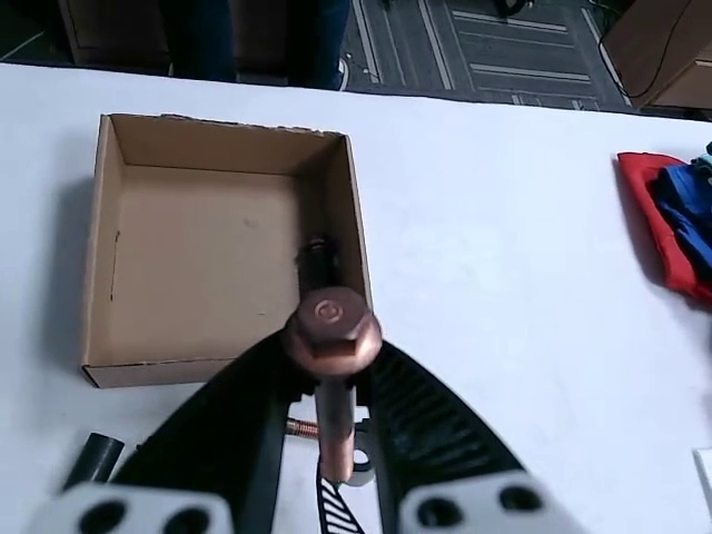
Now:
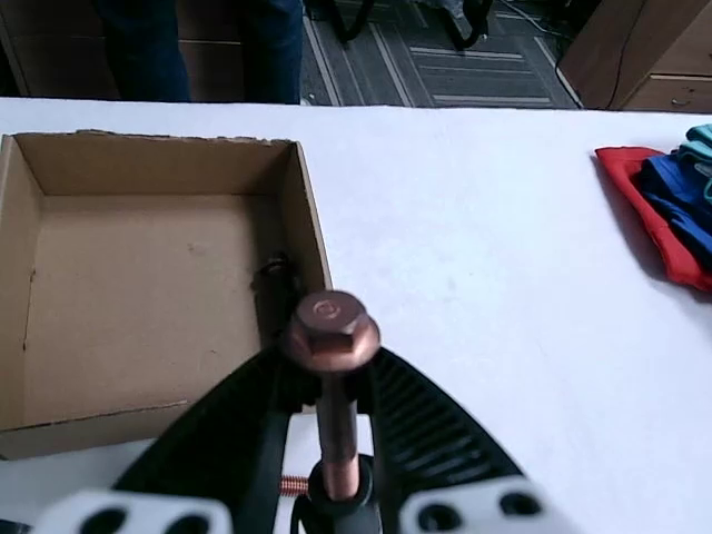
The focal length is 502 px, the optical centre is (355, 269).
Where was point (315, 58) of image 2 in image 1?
[355, 16]
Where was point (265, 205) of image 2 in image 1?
[311, 187]
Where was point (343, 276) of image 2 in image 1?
[374, 257]
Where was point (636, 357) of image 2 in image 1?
[626, 351]
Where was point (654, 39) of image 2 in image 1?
[702, 26]
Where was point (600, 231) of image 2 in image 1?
[610, 234]
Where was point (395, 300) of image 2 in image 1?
[418, 283]
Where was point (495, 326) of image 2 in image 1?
[503, 313]
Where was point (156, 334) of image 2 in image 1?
[216, 294]
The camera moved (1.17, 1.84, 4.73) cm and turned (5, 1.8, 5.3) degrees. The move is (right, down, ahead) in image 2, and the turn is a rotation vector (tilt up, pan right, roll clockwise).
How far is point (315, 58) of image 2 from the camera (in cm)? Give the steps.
Same point in image 1: (355, 16)
Lens distortion: small
Corrected for the turn = (355, 16) rotated by (-5, -1.8, -5.3) degrees = (319, 70)
Shift in y = 70 − 58 = 12 px
Pixels from centre = 70 − 269 = -199 px
Depth = (focal length × move down − pixels from centre × move ahead) / shift = (502 × 1.84 − (-199) × 4.73) / 12 = (923.68 − (-941.27)) / 12 = 1864.95 / 12 = 155.4 cm
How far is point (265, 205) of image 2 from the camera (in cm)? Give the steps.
Same point in image 1: (311, 187)
Lens distortion: small
Corrected for the turn = (311, 187) rotated by (-5, -1.8, -5.3) degrees = (290, 236)
Shift in y = 236 − 205 = 31 px
Pixels from centre = 236 − 269 = -33 px
Depth = (focal length × move down − pixels from centre × move ahead) / shift = (502 × 1.84 − (-33) × 4.73) / 31 = (923.68 − (-156.09)) / 31 = 1079.77 / 31 = 34.8 cm
